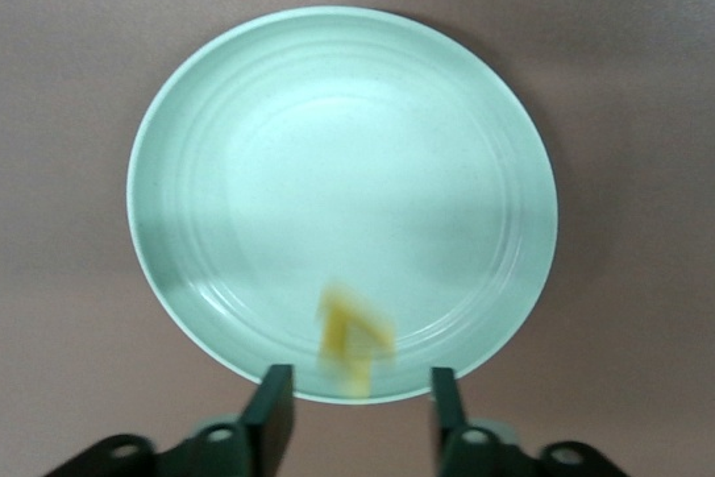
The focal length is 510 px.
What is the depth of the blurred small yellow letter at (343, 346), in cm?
29.8
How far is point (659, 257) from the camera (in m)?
0.265
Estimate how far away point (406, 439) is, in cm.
32.1
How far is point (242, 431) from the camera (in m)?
0.118
